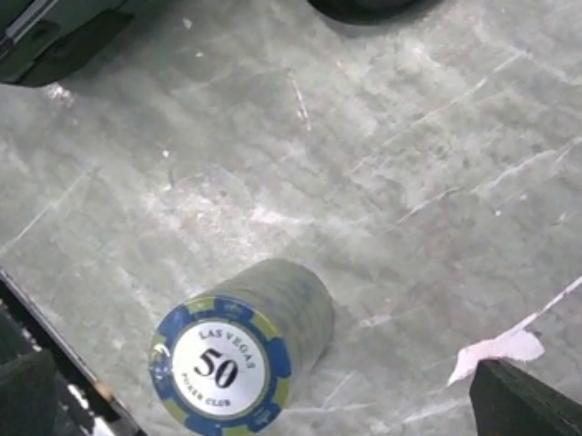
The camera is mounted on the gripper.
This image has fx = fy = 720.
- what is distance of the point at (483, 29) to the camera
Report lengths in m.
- 0.228 metres
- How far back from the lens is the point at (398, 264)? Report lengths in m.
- 0.241 metres
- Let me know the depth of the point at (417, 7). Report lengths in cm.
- 23.1 centimetres
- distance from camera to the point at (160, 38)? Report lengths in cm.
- 25.3 centimetres
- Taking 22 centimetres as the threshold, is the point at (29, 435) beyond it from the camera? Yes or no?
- no
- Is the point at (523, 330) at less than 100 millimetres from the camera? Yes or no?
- no
